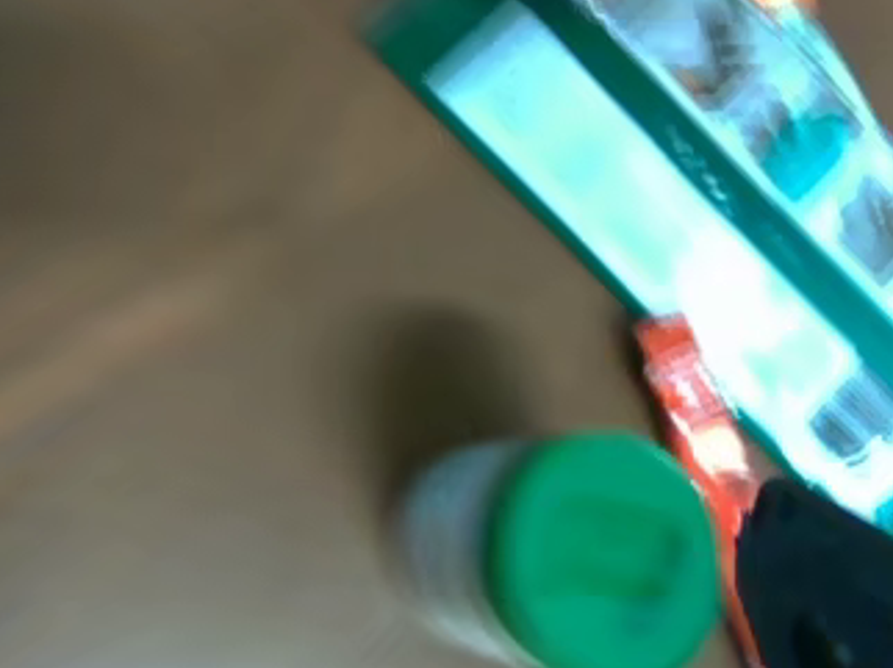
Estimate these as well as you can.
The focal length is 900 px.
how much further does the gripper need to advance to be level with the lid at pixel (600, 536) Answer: Measured along the approach axis, the fingertips are short of the lid at pixel (600, 536) by 10.5 centimetres.
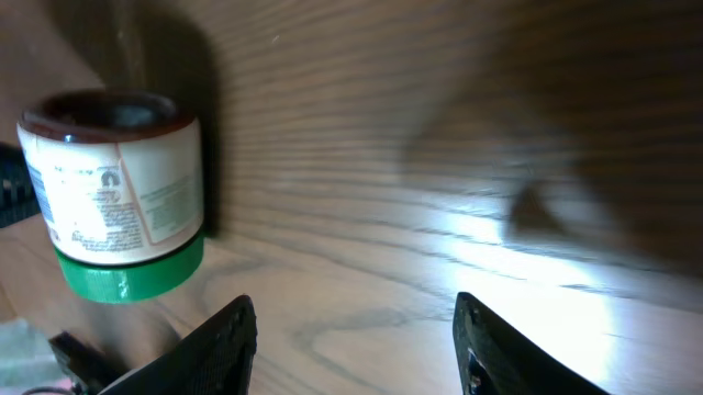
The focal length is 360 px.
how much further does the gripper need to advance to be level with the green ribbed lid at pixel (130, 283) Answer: Measured along the approach axis, the fingertips are short of the green ribbed lid at pixel (130, 283) by 5.5 centimetres.
